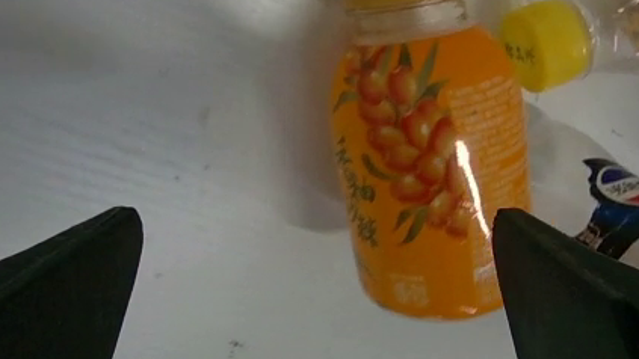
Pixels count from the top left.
**If this photo were rotated 180 degrees, which side of the orange bottle at (432, 178) would the yellow cap at (547, 46) be on: right or left?**
left

**Which vertical edge of the picture, left or right, is nearest to the orange bottle at (432, 178)?**
right

**Would the yellow cap at (547, 46) be right of centre in a horizontally flipped copy of this image?**
no

